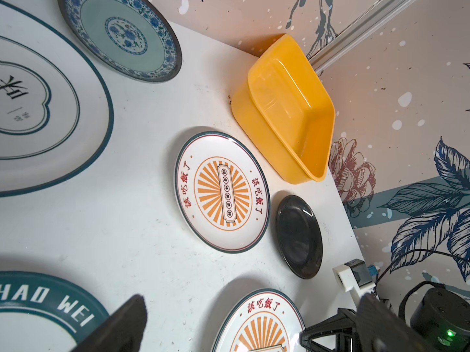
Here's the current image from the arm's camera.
**To put the teal patterned plate at (119, 25) at the image centre by sliding the object itself, should it move left or right?**
Right.

**In the picture, is moving to the teal patterned plate at (119, 25) from the centre a move away from or towards the right edge?**
Away from.

